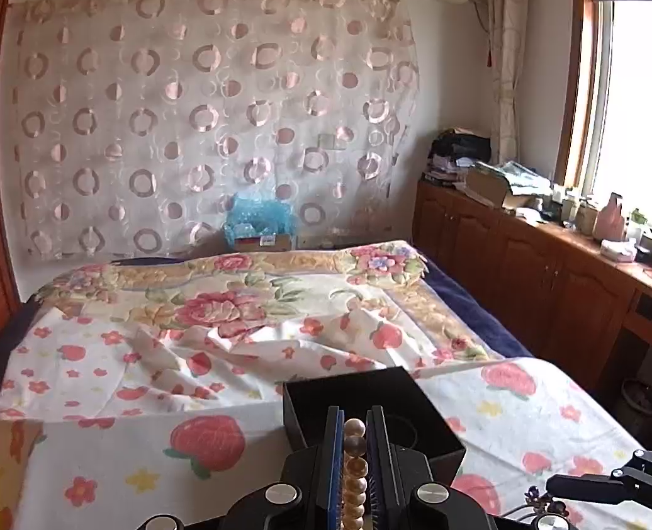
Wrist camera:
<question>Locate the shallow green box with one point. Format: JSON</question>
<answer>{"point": null}</answer>
<question>Where in the image do you see the black box, and how far from the camera (in feet)? Format: JSON</question>
<answer>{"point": [356, 396], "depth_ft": 1.2}</answer>
